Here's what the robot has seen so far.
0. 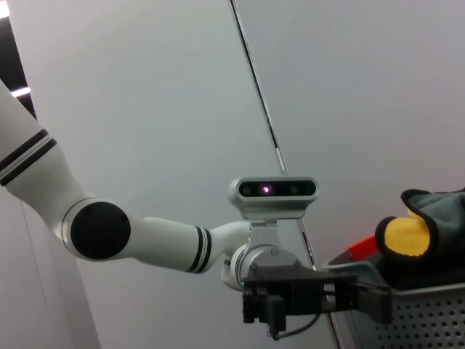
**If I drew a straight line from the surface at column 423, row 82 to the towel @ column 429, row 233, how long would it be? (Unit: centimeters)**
about 34.3 cm

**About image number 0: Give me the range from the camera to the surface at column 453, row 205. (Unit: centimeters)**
about 47.1 cm

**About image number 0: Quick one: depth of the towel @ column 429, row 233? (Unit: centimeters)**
about 45.5 cm

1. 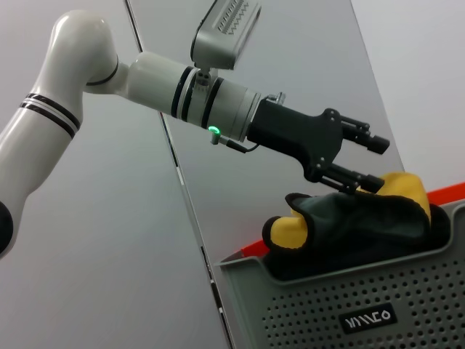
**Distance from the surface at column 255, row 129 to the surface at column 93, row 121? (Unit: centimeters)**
about 34.8 cm

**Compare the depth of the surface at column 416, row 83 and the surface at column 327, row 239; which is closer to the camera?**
the surface at column 327, row 239

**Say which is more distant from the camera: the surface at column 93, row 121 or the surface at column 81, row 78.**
the surface at column 93, row 121

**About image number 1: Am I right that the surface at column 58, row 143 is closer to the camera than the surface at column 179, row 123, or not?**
yes

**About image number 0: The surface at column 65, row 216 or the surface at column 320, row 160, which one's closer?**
the surface at column 65, row 216

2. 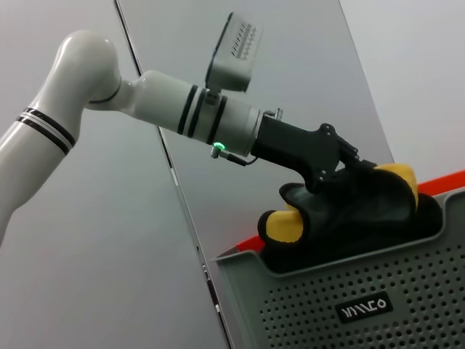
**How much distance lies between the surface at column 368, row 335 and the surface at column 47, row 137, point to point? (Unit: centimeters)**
about 37.7 cm

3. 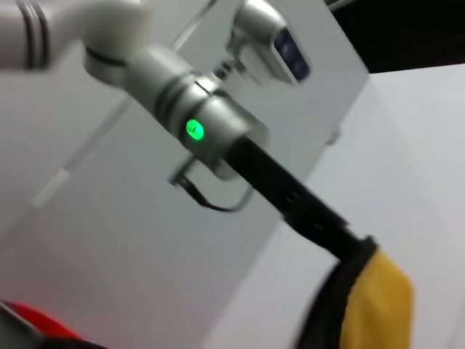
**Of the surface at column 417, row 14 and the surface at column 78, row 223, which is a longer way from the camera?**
the surface at column 417, row 14

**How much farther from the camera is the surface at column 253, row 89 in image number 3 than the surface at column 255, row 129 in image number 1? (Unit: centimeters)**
37.6 cm

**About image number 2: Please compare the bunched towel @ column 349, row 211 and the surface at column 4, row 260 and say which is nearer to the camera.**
the bunched towel @ column 349, row 211

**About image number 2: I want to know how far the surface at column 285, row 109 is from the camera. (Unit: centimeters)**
about 78.5 cm

